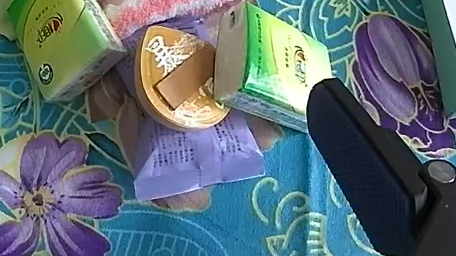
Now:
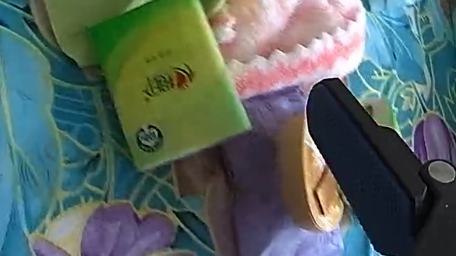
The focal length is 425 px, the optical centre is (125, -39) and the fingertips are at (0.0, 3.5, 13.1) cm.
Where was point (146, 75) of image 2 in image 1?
[37, 29]
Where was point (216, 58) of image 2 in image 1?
[77, 4]
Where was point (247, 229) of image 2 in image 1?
[141, 141]
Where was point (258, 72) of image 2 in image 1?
[129, 9]
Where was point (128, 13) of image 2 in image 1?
out of view
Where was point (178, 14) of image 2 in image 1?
out of view
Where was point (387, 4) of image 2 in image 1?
out of view
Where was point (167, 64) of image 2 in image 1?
[47, 16]
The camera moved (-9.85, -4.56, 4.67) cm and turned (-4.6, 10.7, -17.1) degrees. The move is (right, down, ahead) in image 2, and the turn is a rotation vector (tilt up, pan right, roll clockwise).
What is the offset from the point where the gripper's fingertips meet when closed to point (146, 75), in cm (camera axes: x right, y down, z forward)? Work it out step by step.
In image 1: (37, 29)
Lens distortion: small
Without the rotation = (37, 29) rotated by (4.6, -10.7, 17.1) degrees = (-60, -45)
Shift in x = -60 − 146 = -206 px
Pixels from centre = -60 − 125 = -185 px
Depth = (focal length × move right − pixels from centre × move ahead) / shift = (425 × (-9.85) − (-185) × 4.67) / (-206) = (-4186.25 − (-863.95)) / (-206) = -3322.3 / (-206) = 16.1 cm
Right of the camera ≈ 0.8 cm
Down from the camera ≈ 4.5 cm
Offset = (right, down, depth) − fingertips = (0.8, 4.5, 16.1) − (0.0, 3.5, 13.1) = (0.8, 1.0, 3.0) cm
If I closed now, would that point be between the fingertips? no
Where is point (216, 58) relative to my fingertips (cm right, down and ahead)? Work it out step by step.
In image 1: (77, 4)
Lens distortion: small
Without the rotation = (77, 4) rotated by (4.6, -10.7, 17.1) degrees = (-11, -57)
Shift in x = -11 − 216 = -227 px
Pixels from centre = -11 − 125 = -136 px
Depth = (focal length × move right − pixels from centre × move ahead) / shift = (425 × (-9.85) − (-136) × 4.67) / (-227) = (-4186.25 − (-635.12)) / (-227) = -3551.13 / (-227) = 15.6 cm
Right of the camera ≈ 3.5 cm
Down from the camera ≈ 3.7 cm
Offset = (right, down, depth) − fingertips = (3.5, 3.7, 15.6) − (0.0, 3.5, 13.1) = (3.5, 0.2, 2.5) cm
If I closed now, would that point be between the fingertips? no
